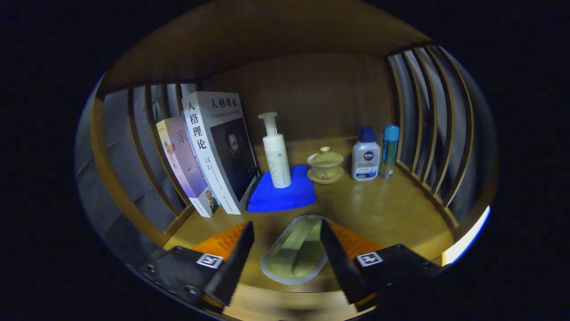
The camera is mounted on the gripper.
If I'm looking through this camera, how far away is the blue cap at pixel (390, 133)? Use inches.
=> 9.5 inches
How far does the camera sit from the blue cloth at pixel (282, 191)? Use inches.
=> 11.3 inches
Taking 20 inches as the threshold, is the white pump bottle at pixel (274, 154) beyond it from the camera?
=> no
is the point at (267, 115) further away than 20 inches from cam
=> no
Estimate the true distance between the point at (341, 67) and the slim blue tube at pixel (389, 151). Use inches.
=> 10.1 inches
